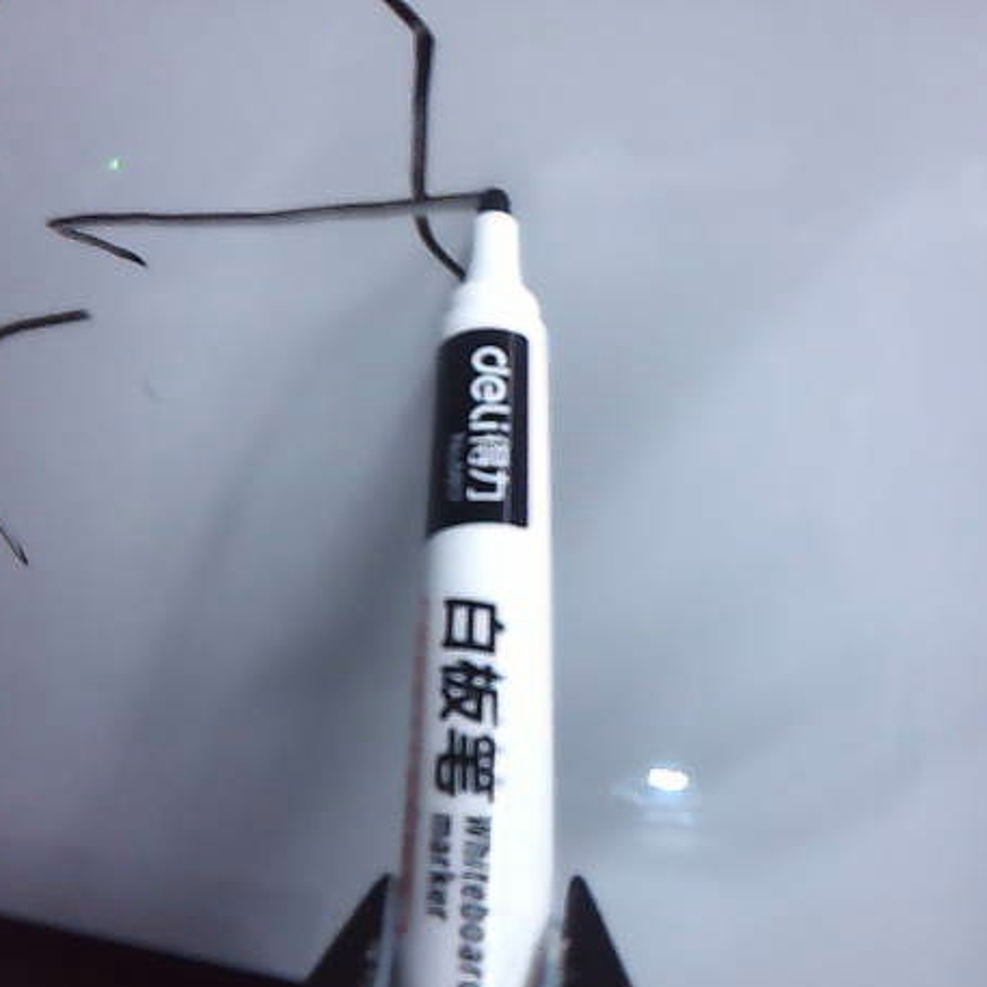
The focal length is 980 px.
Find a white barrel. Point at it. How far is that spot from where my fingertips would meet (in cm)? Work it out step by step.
Where the fingertips would meet: pixel (484, 897), depth ≈ 9.6 cm
White barrel: pixel (482, 562), depth ≈ 10.5 cm
Ahead = object depth − fingertip depth = 10.5 − 9.6 = 0.9 cm
Right of the fingertips ≈ -0.1 cm
Down from the fingertips ≈ -3.2 cm
Total distance = √(ahead² + right² + down²) = √(0.9² + (-0.1)² + (-3.2)²) = 3.3 cm
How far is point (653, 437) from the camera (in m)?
0.17
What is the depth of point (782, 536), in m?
0.17
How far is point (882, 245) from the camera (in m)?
0.13
